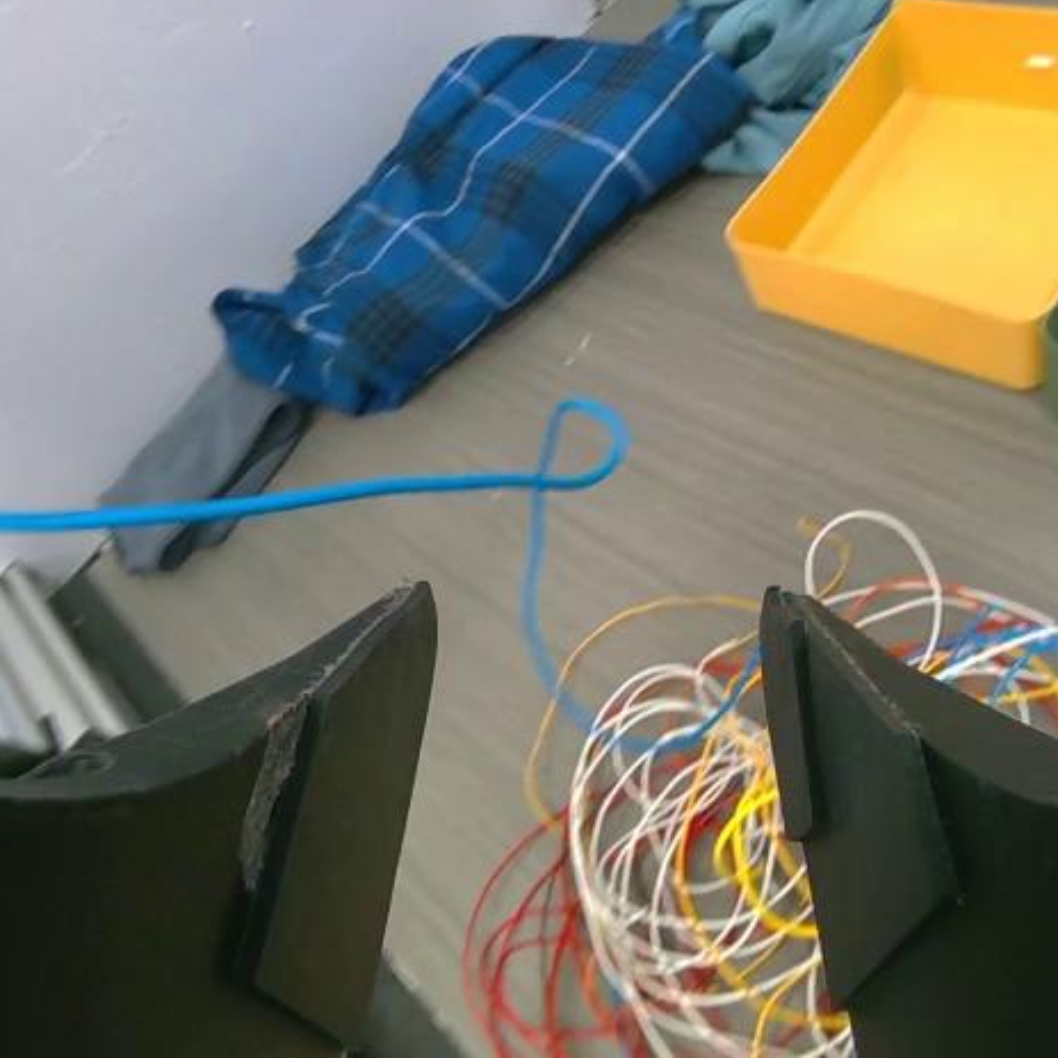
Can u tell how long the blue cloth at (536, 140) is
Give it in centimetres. 36.0 centimetres.
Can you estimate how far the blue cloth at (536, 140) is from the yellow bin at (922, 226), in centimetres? 25.7 centimetres.
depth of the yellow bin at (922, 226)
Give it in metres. 0.518 metres.
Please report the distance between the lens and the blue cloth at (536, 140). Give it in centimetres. 59.5 centimetres.
